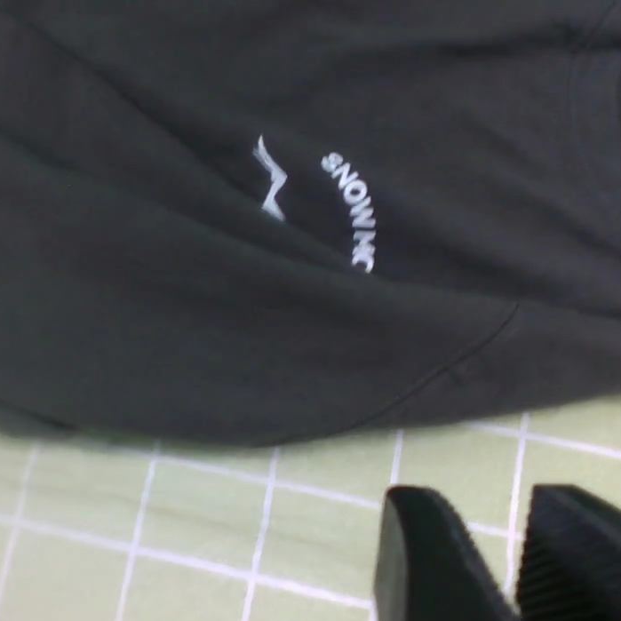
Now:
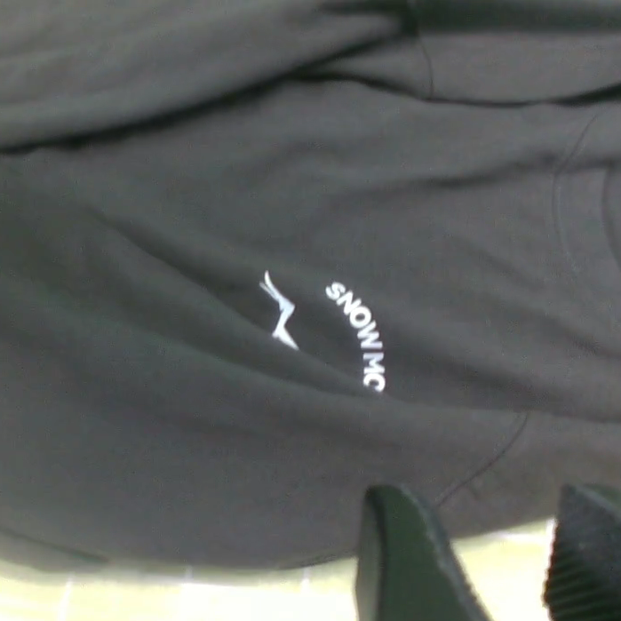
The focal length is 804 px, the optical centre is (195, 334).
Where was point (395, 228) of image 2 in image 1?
[400, 99]
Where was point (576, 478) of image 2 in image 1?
[560, 371]
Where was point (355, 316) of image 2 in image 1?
[350, 191]
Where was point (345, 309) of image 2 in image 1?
[340, 183]
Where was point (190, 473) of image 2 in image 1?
[166, 344]
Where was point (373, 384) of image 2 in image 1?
[361, 265]
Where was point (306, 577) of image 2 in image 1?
[275, 456]
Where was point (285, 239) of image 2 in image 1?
[282, 103]
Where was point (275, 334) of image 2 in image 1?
[265, 205]
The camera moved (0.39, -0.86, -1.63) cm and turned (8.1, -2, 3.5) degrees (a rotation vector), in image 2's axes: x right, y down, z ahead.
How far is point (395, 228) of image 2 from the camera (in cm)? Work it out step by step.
Match in image 1: (400, 99)
Lens distortion: small
With the camera's turn undone = (400, 99) rotated by (-8.1, 2, -3.5) degrees = (412, 204)
Shift in y = 204 - 228 = -24 px
Pixels from centre = 204 - 334 = -130 px
Depth = (focal length * move down - pixels from centre * move ahead) / shift = (804 * (-0.86) - (-130) * (-1.63)) / (-24) = (-691.44 - 211.9) / (-24) = -903.34 / (-24) = 37.6 cm
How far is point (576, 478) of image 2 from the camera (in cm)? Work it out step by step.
Match in image 1: (560, 371)
Lens distortion: small
With the camera's turn undone = (560, 371) rotated by (-8.1, 2, -3.5) degrees = (605, 464)
Shift in x = 605 - 576 = 29 px
Pixels from centre = 605 - 195 = 410 px
Depth = (focal length * move right - pixels from centre * move ahead) / shift = (804 * 0.39 - 410 * (-1.63)) / 29 = (313.56 - (-668.3)) / 29 = 981.86 / 29 = 33.9 cm
